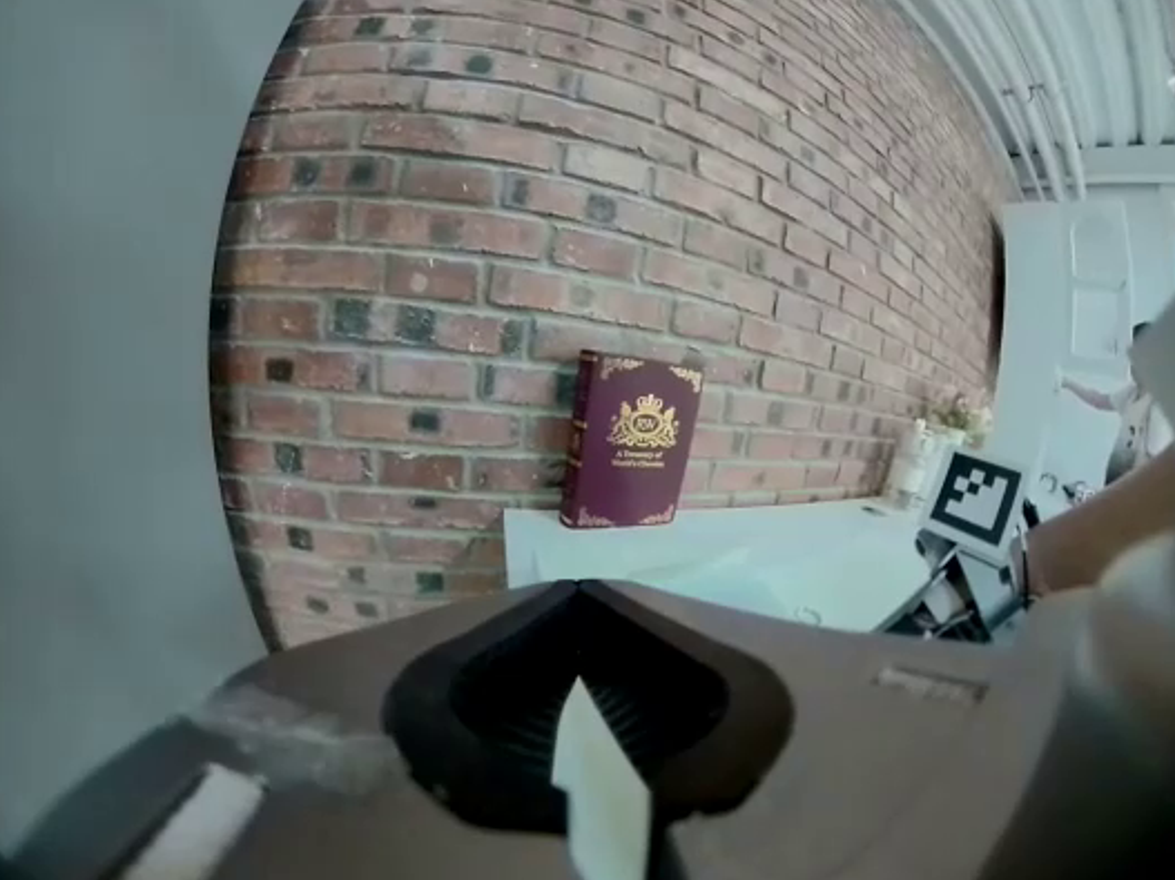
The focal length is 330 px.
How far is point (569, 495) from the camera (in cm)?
40.1
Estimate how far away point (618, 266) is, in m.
0.40
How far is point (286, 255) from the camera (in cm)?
30.7
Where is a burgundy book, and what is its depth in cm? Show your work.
Location: (634, 406)
Opposite edges: (618, 524), (642, 359)
Apparent span = √((642 − 618)² + (524 − 359)²) = 167 px
Physical span ≈ 21.1 cm
Distance = focal length × physical span / apparent span = 330 × 21.1 / 167 = 41.7 cm
